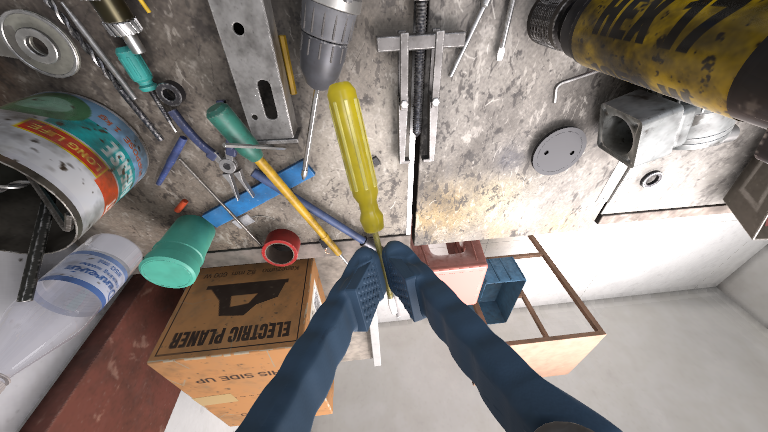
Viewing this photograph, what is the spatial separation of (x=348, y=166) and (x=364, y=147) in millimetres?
13

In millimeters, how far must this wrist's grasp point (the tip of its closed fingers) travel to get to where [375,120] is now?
230

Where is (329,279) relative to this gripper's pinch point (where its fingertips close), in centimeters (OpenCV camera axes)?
(-12.2, 11.1, 45.6)

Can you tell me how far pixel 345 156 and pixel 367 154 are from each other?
1.1cm

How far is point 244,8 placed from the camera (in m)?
0.24

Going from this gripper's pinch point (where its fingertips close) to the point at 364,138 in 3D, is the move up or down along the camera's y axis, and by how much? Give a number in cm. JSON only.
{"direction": "up", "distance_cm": 7.0}

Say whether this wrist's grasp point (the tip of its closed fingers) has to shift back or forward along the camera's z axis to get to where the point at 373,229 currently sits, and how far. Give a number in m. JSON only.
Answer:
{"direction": "back", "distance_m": 0.019}

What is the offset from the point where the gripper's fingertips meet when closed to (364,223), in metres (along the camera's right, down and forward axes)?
(-0.011, -0.027, -0.020)

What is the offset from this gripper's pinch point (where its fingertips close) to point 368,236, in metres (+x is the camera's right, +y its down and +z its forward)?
(-0.026, 0.003, 0.300)

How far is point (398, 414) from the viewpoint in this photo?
171.5cm

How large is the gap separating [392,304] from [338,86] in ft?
0.42

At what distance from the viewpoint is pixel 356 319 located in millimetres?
138

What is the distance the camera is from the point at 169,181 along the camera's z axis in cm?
37.3

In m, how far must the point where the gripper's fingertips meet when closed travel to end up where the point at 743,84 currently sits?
0.20

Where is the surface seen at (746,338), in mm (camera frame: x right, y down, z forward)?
(2601, 879, 2014)

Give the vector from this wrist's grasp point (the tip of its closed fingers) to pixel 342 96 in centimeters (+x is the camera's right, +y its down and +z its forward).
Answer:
(-1.9, -8.8, -4.2)

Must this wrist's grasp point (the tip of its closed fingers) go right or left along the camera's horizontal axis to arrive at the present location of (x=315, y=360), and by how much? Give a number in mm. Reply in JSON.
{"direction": "left", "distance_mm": 25}

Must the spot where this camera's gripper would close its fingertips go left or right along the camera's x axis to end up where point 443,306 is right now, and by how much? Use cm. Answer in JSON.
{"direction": "right", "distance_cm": 2.4}

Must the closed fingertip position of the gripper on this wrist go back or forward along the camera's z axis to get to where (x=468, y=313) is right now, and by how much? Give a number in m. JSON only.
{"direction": "back", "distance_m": 0.072}

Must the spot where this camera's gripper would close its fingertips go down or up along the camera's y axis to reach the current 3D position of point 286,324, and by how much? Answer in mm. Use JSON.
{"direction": "down", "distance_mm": 145}
